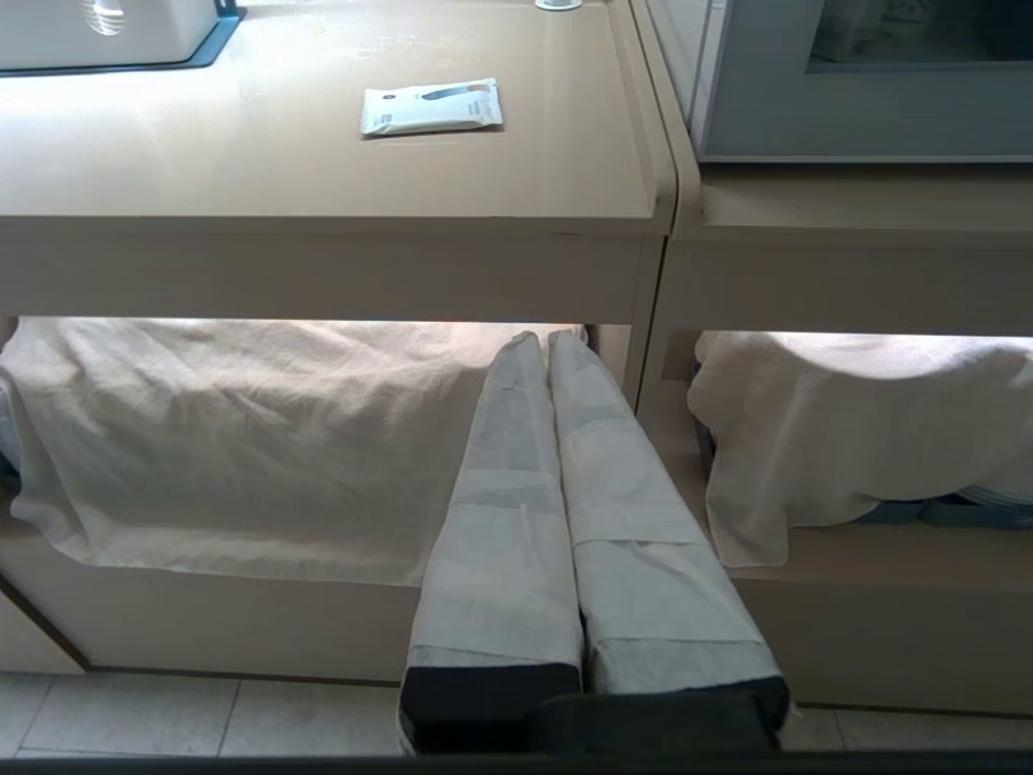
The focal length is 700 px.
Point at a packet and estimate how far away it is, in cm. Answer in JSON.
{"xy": [443, 106], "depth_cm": 61.7}
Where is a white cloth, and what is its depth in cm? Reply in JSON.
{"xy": [859, 421], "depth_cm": 76.0}
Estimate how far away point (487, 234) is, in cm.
50.3
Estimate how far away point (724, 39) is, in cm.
45.7
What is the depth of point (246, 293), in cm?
55.3
